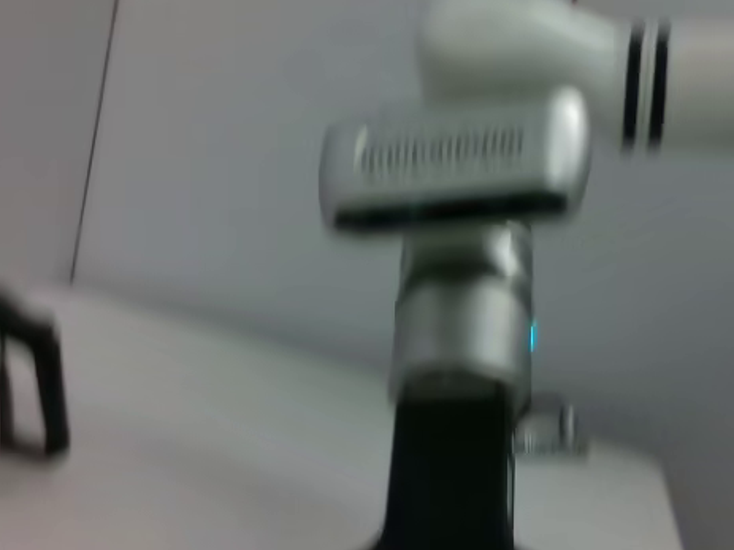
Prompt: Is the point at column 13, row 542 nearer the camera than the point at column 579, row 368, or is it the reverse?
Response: point at column 13, row 542

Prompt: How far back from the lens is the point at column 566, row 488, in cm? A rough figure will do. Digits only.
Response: 72

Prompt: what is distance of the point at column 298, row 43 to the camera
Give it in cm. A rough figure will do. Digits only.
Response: 87

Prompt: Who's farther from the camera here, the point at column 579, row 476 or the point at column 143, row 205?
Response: point at column 143, row 205

